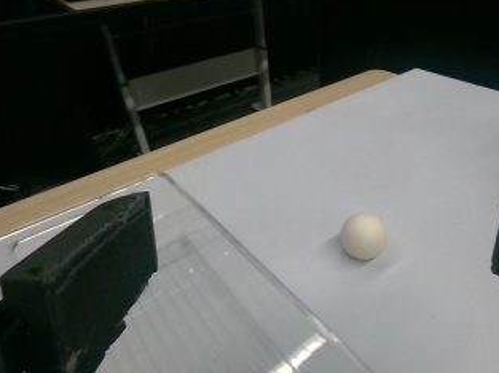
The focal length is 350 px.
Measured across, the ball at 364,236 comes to 4.1 centimetres.
